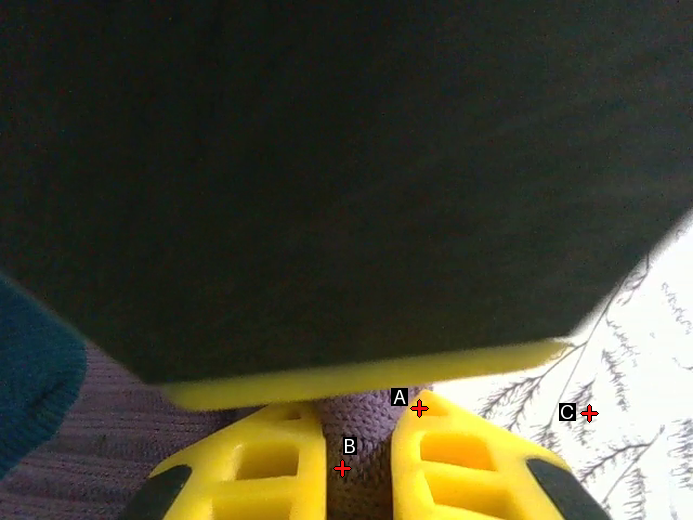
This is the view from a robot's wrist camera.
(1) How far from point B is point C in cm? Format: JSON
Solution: {"value_cm": 8.6}
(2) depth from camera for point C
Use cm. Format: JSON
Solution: {"value_cm": 11.9}
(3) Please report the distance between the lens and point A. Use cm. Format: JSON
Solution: {"value_cm": 8.2}
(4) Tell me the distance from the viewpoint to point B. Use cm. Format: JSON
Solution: {"value_cm": 7.0}
